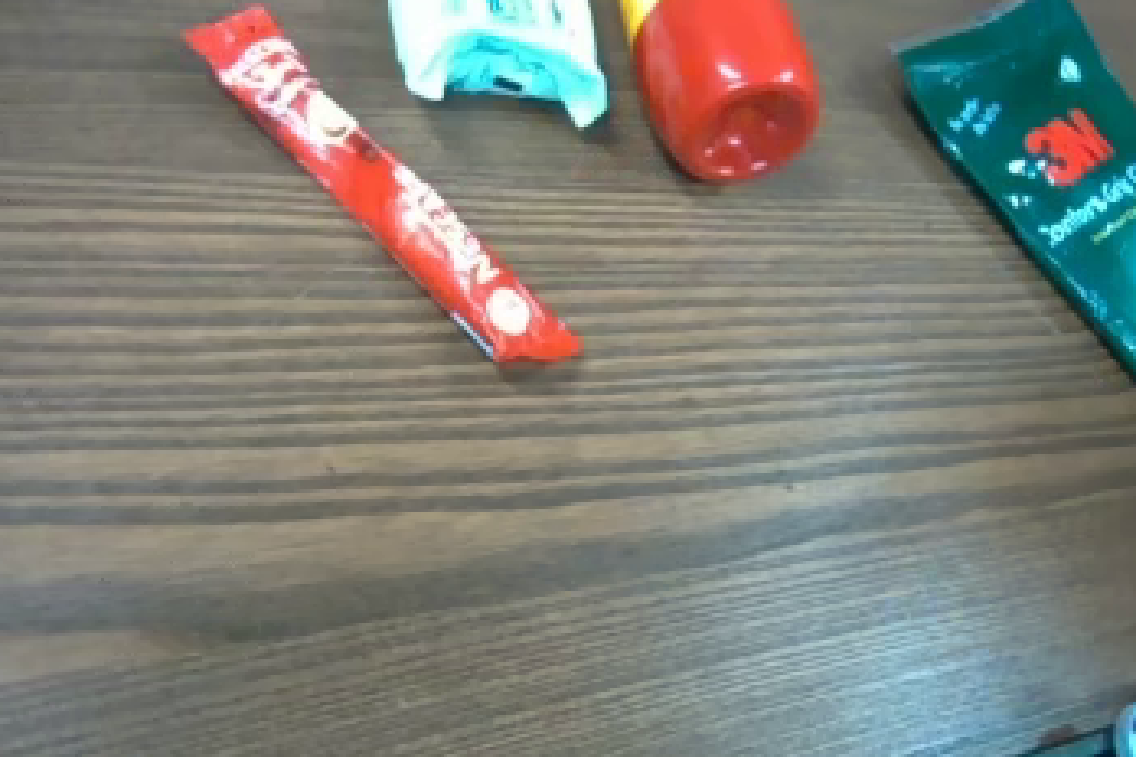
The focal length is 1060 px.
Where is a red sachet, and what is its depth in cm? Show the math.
Position in the image: (390, 197)
Endpoints: (219, 21), (541, 359)
Size in the image = √((541 − 219)² + (359 − 21)²) = 467 px
Actual size ≈ 14.8 cm
Distance from the camera = focal length × actual size ÷ size in the image = 1060 × 14.8 ÷ 467 = 33.6 cm
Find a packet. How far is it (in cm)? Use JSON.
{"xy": [1121, 226], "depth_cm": 46.7}
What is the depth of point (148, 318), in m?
0.30
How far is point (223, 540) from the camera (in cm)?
28.6
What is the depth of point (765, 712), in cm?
32.9
